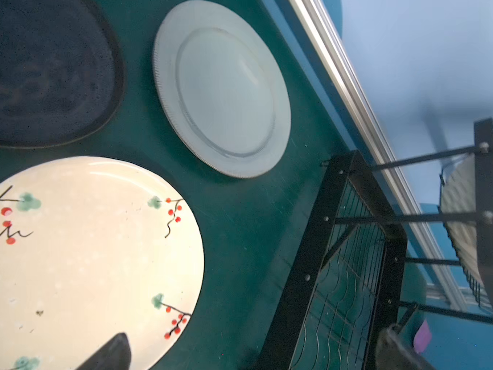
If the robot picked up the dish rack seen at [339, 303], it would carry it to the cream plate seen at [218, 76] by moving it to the left in the frame.
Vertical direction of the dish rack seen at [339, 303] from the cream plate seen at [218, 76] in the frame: down
